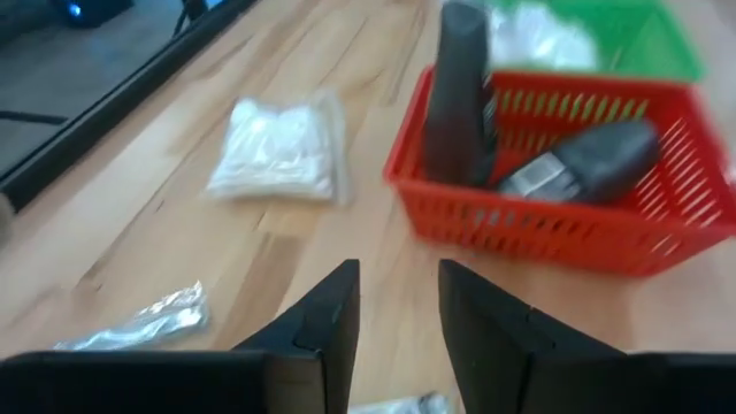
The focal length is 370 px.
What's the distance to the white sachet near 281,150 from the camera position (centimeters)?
25 cm
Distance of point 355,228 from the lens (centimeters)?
23 cm
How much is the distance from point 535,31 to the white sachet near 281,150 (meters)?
0.20 m
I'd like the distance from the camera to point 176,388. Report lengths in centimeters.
3 cm
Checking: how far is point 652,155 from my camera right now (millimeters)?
198 mm
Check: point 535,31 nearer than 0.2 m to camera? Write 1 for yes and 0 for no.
0
